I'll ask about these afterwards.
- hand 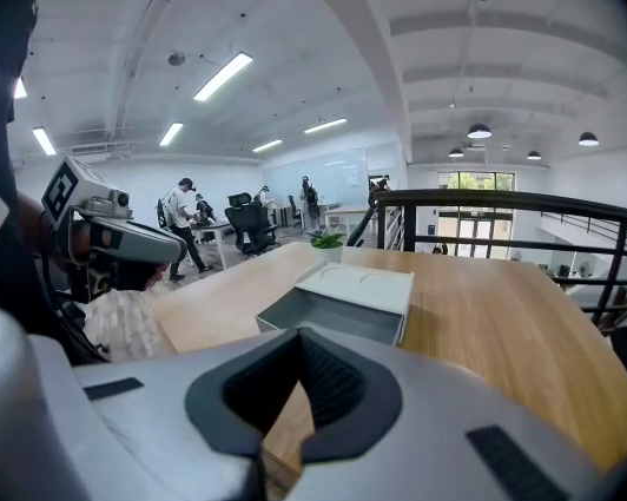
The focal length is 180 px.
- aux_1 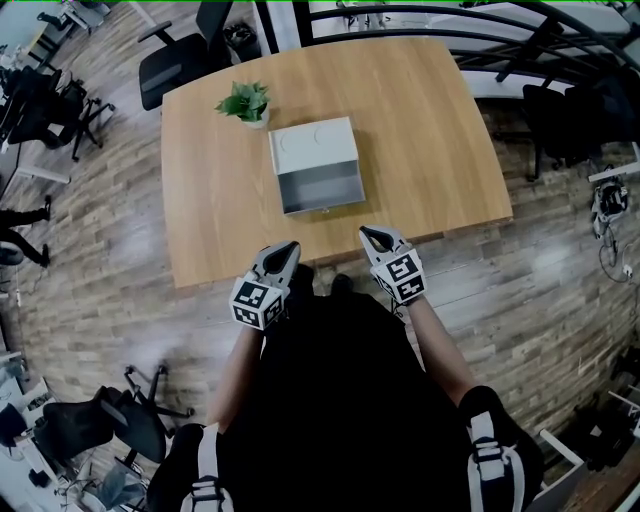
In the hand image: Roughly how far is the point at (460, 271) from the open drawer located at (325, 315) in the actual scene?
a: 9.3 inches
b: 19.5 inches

b

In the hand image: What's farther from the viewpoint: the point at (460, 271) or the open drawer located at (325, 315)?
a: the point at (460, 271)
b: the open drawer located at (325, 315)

a

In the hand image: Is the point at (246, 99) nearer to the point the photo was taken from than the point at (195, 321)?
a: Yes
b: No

b

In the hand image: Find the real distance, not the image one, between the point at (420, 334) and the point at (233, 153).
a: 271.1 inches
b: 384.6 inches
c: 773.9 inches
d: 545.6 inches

a

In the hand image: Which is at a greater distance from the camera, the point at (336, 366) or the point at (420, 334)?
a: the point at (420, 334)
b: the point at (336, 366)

a

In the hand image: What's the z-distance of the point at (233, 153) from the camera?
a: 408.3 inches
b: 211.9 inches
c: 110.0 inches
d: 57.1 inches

b

